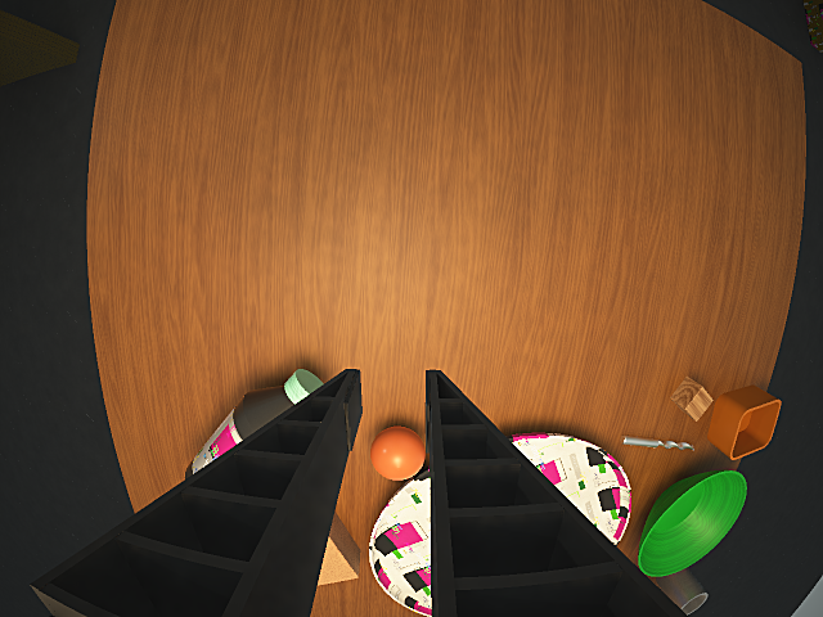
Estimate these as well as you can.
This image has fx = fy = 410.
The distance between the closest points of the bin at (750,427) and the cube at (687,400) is 3.9 cm.
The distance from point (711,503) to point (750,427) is 10.1 cm.
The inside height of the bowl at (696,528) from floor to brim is 4.3 cm.
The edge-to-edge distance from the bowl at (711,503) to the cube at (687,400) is 6.3 cm.
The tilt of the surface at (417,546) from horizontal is 0 deg.
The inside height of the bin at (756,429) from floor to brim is 3.8 cm.
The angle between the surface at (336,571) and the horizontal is 0 deg.
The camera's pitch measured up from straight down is 14 deg.
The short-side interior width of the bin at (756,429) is 5.4 cm.
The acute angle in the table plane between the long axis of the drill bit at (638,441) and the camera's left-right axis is 15 deg.
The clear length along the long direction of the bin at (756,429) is 6.7 cm.
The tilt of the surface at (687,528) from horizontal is 45 deg.
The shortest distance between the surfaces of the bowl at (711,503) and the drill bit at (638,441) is 2.7 cm.
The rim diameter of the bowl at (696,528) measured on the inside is 14.6 cm.
